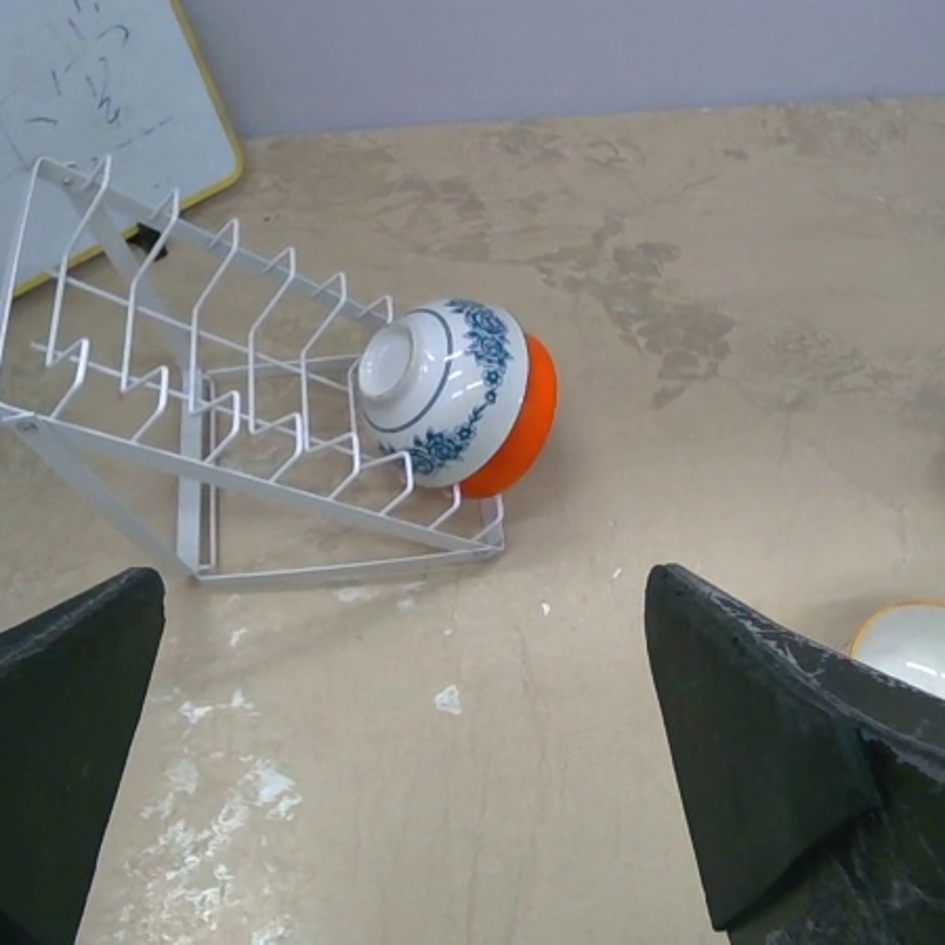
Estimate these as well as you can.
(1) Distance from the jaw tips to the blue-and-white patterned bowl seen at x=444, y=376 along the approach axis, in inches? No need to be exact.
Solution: 10 inches
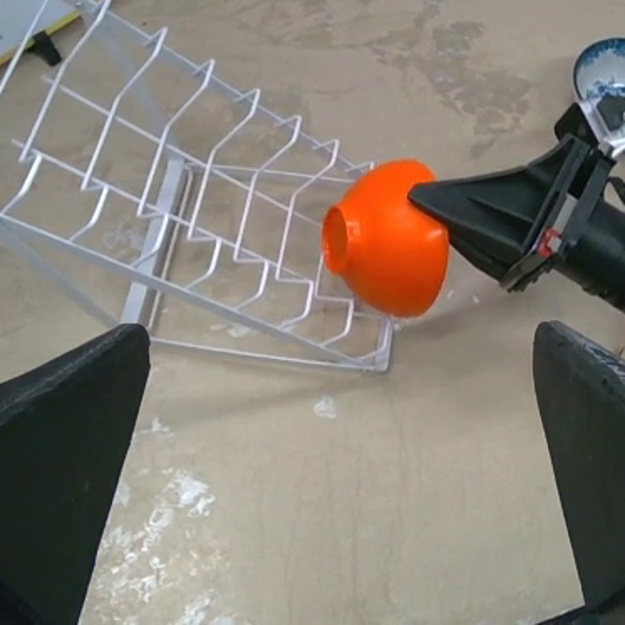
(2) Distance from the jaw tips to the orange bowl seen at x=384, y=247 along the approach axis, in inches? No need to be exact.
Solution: 7 inches
